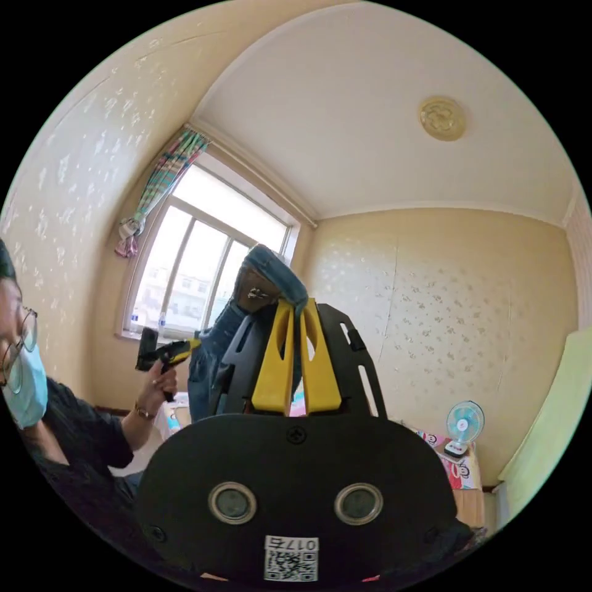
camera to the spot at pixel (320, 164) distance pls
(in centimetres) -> 165 centimetres, roughly.
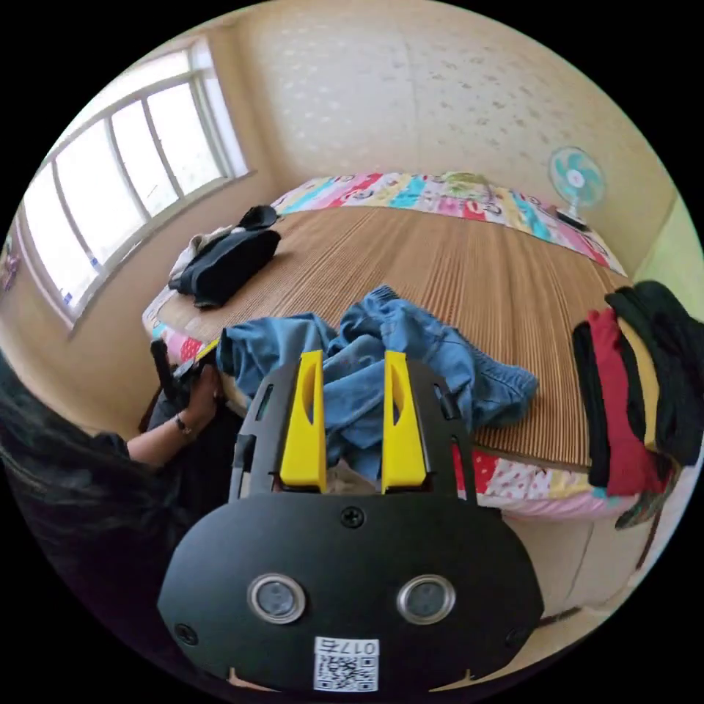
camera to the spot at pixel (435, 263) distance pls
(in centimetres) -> 50 centimetres, roughly.
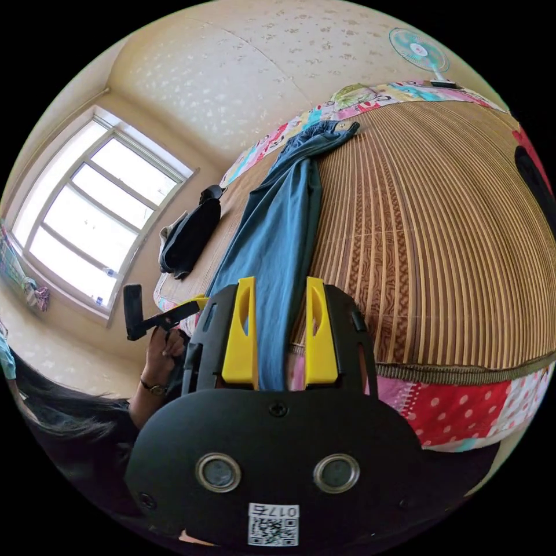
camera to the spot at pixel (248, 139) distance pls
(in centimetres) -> 126 centimetres, roughly.
